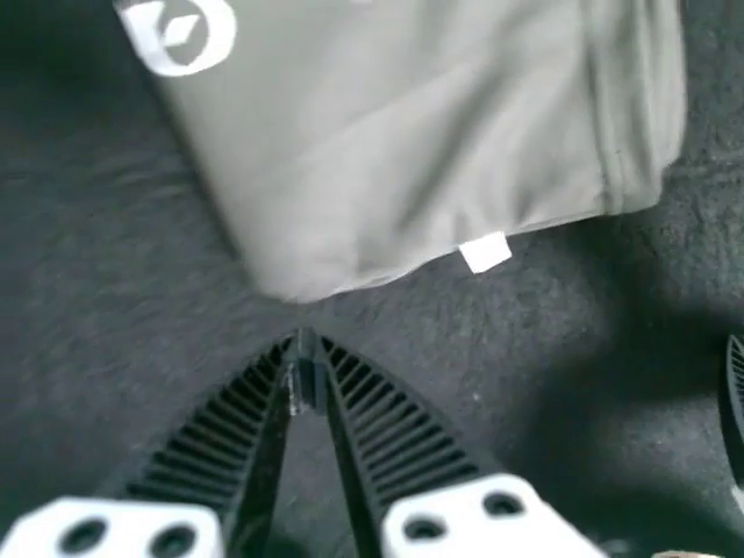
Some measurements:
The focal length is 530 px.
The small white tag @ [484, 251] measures 0.019 metres across.
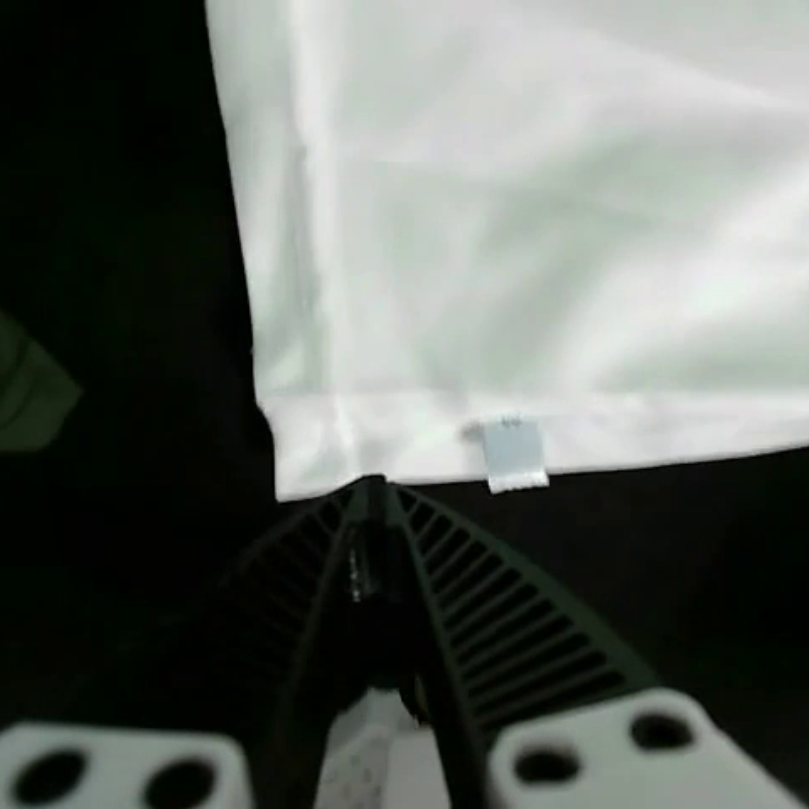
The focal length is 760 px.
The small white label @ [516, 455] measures 0.013 metres across.
